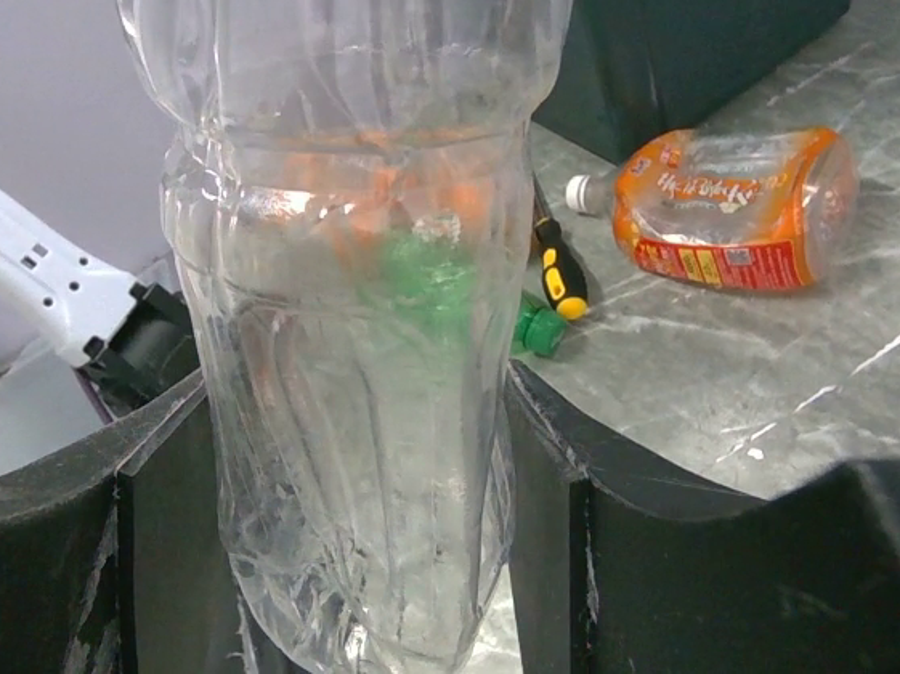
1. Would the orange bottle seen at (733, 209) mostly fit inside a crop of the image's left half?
no
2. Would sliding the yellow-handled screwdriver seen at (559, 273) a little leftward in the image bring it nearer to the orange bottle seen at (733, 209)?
no
